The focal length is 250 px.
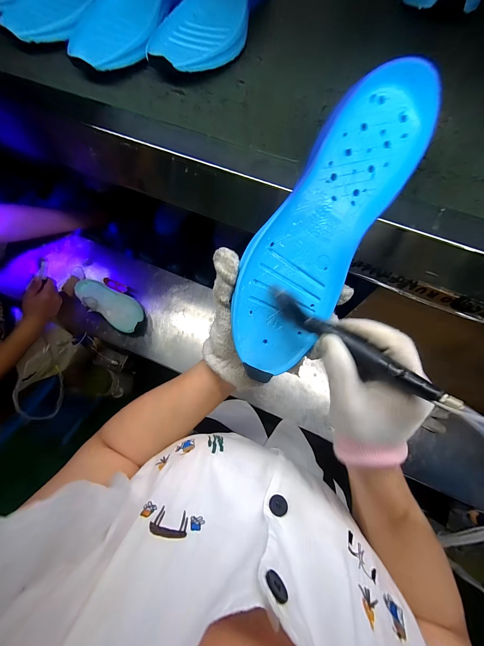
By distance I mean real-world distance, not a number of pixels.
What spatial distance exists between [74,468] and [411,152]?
0.444 m

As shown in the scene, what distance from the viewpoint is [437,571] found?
0.784 ft

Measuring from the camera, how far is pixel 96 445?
0.984 feet

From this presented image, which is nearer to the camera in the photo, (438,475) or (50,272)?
(438,475)

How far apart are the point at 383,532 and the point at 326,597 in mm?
81

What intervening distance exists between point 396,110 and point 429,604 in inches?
17.32

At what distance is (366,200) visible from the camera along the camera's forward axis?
23.4 centimetres

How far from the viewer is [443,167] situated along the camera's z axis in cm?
28.3

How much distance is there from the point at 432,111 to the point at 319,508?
0.353 meters

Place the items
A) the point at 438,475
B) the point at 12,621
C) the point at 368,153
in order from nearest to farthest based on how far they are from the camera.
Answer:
the point at 12,621 < the point at 368,153 < the point at 438,475

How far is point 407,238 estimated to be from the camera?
22.94 inches

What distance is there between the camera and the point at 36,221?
693 millimetres

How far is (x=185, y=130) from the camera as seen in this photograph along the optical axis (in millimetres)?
302

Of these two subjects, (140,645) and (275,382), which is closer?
(140,645)

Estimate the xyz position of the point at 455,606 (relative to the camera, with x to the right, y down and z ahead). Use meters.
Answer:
(0.200, 0.266, 0.238)

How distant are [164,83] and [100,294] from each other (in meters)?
0.492

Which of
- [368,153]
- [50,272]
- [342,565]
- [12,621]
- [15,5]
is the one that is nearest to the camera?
[12,621]

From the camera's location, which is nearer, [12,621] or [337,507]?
[12,621]

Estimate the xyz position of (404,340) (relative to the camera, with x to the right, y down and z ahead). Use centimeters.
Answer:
(11.3, 1.2, 17.7)

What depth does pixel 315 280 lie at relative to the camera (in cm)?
25.4

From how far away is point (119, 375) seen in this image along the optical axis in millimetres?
739

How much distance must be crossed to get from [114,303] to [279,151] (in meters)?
0.544

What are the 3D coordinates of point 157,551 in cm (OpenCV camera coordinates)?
(-5.7, 15.3, 17.0)
